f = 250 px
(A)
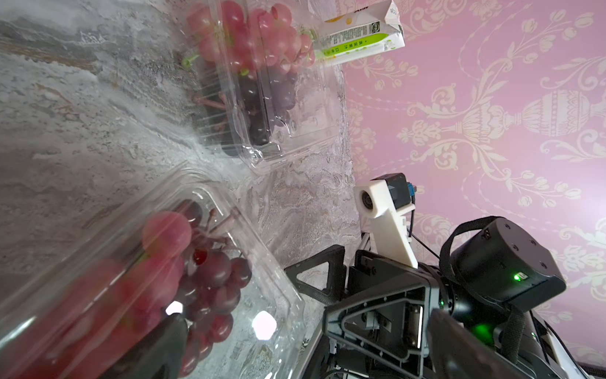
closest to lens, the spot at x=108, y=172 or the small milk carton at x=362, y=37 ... The spot at x=108, y=172
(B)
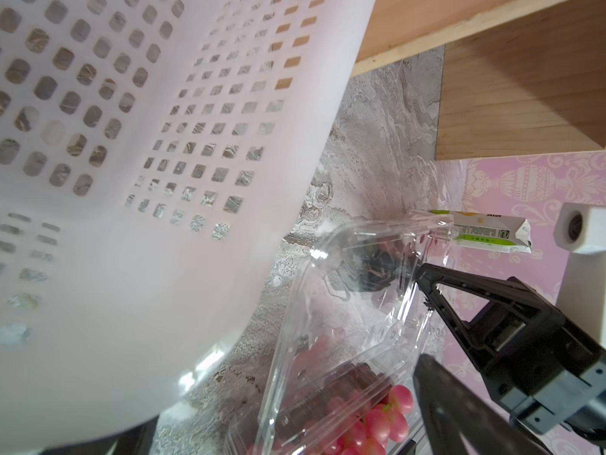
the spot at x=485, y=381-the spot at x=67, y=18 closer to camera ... The spot at x=67, y=18
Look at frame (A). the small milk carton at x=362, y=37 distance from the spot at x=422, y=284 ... 0.283 m
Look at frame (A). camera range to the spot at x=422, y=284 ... 0.175 m
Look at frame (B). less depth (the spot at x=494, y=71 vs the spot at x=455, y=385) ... The spot at x=455, y=385
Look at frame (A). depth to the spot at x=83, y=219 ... 0.138 m
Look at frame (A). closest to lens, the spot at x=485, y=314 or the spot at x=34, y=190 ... The spot at x=34, y=190
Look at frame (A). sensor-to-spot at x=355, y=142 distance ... 0.649 m
